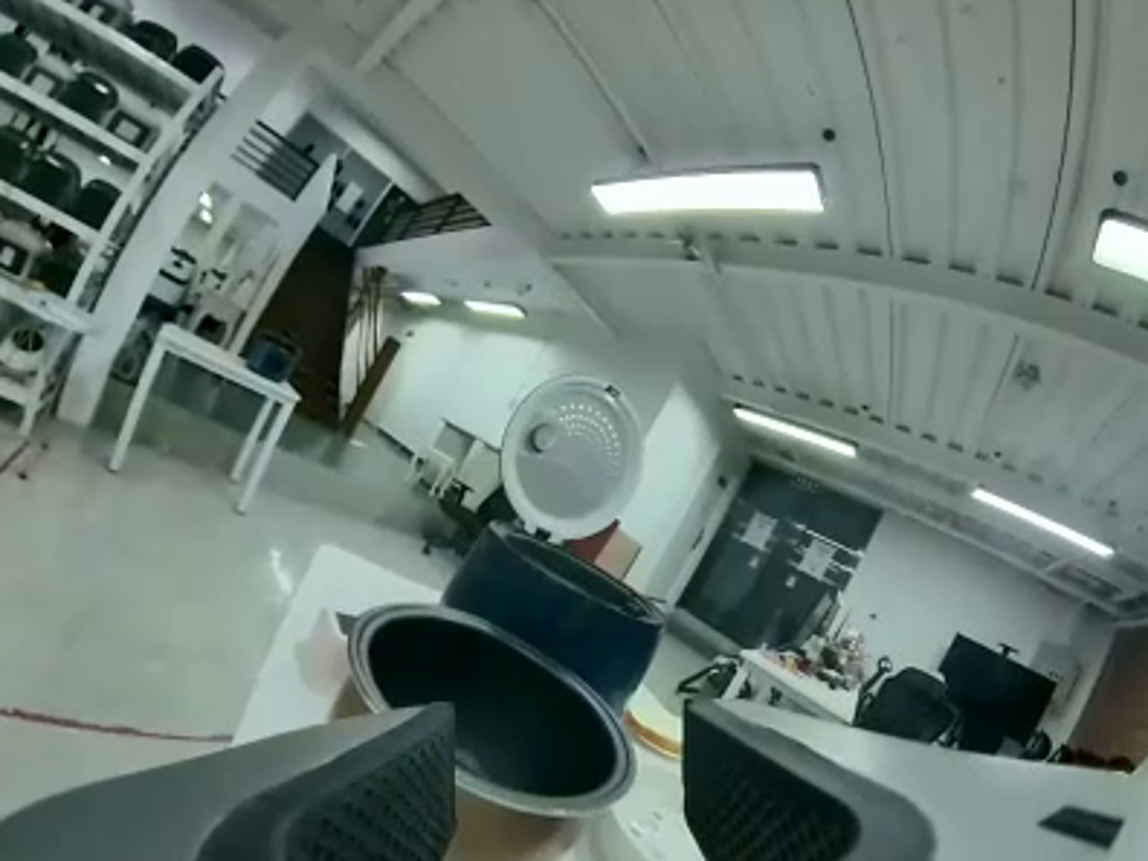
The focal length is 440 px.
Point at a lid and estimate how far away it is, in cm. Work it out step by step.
Pixel: (575, 433)
Endpoints: (572, 375), (572, 537)
Span in the image = 537 − 375 = 162 px
Real span ≈ 26.4 cm
Depth = focal length × real span / span in the image = 440 × 26.4 / 162 = 71.7 cm
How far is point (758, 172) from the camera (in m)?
1.398
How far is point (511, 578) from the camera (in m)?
0.466
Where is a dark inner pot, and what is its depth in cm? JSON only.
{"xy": [529, 731], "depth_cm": 38.4}
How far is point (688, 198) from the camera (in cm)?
173.4
